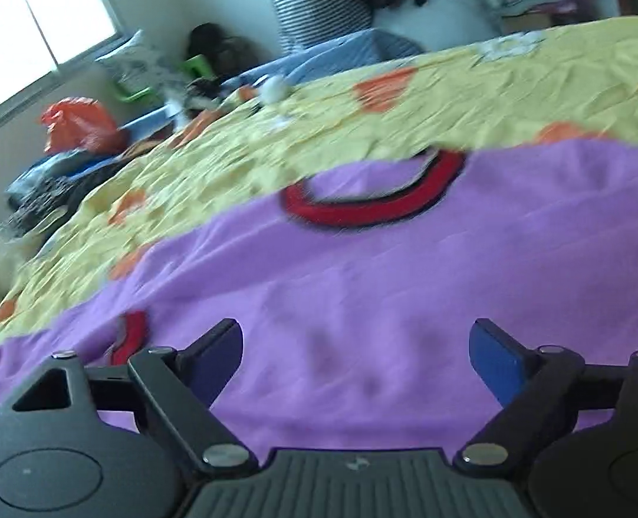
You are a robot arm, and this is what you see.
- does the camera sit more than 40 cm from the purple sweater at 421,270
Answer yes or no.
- no
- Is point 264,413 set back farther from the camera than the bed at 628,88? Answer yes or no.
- no
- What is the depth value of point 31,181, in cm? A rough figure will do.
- 112 cm
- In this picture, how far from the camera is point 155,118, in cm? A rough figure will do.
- 133 cm
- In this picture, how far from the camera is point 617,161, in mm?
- 249 mm
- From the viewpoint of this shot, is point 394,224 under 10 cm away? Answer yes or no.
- no
